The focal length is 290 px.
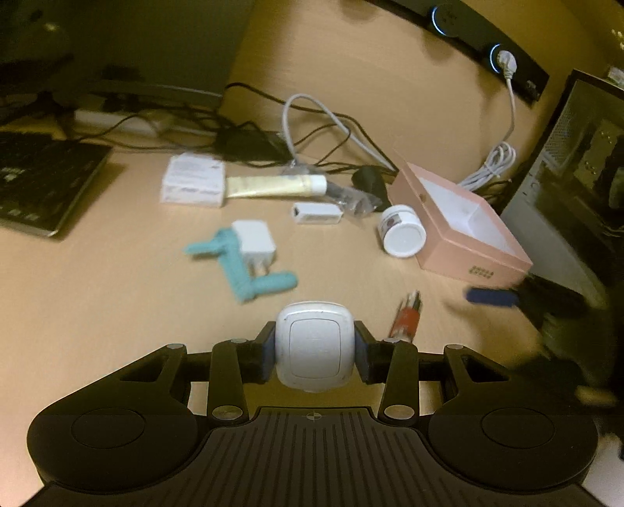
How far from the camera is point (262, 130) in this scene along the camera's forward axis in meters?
0.449

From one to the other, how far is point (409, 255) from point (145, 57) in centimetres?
40.7

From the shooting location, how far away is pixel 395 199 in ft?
1.527

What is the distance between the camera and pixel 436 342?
0.877 ft

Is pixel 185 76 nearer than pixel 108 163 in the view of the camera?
Yes

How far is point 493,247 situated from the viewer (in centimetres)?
33.5

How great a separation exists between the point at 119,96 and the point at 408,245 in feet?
1.624

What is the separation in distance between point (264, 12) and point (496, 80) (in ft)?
1.406

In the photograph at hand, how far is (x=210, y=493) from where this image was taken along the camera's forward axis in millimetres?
36

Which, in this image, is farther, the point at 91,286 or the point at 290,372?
the point at 91,286

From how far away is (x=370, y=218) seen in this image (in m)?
0.403

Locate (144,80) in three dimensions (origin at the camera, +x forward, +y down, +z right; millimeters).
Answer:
(251, -210, -198)

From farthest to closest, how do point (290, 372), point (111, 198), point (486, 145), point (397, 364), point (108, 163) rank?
point (486, 145) > point (108, 163) > point (111, 198) > point (290, 372) > point (397, 364)

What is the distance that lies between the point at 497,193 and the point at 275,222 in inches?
19.65

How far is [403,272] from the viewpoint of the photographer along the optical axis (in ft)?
1.103

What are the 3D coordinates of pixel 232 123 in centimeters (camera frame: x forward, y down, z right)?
(40.1, -20.7, -12.3)

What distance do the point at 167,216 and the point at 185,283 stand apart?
8.9cm

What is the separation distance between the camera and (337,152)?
49.3 cm

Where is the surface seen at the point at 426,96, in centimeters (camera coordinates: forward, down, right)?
(42.3, -28.4, 19.9)

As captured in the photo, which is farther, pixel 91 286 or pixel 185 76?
pixel 185 76

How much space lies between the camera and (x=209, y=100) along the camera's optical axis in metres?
0.283

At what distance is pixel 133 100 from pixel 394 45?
434mm

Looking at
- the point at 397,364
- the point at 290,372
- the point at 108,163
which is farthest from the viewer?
the point at 108,163
